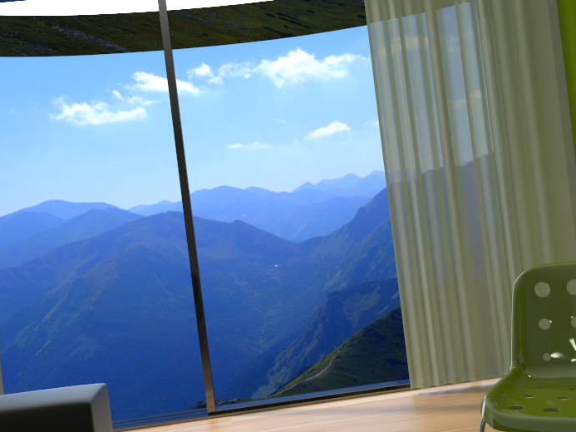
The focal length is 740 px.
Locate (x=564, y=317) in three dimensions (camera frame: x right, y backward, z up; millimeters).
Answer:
(841, -2224, -309)

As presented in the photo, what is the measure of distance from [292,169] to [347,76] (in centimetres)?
147

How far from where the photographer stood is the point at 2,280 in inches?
369

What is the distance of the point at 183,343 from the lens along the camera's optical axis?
33.1ft

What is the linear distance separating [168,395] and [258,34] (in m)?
5.14

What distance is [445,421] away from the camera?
3.37m

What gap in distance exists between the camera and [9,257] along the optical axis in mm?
9446

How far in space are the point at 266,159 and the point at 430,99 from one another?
20.8 ft

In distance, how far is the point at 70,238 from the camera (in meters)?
9.79

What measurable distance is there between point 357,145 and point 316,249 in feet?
5.07

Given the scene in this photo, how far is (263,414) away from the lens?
394 cm

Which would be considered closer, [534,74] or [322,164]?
[534,74]

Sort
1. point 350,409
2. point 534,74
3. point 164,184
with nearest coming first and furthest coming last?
point 350,409
point 534,74
point 164,184

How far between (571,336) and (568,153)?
228 centimetres

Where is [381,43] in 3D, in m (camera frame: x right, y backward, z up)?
(0.51, -4.01, 0.93)

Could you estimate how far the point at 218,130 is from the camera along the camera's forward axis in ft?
33.7

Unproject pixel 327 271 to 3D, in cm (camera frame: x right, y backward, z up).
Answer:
(54, -1024, -77)

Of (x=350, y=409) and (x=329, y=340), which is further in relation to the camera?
(x=329, y=340)

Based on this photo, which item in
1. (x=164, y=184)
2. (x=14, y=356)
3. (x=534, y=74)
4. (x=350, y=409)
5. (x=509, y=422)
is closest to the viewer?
(x=509, y=422)

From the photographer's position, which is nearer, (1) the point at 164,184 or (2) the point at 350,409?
(2) the point at 350,409

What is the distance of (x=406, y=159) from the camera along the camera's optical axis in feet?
13.3

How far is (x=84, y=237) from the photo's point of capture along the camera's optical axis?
9855 mm

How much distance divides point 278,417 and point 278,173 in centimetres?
667
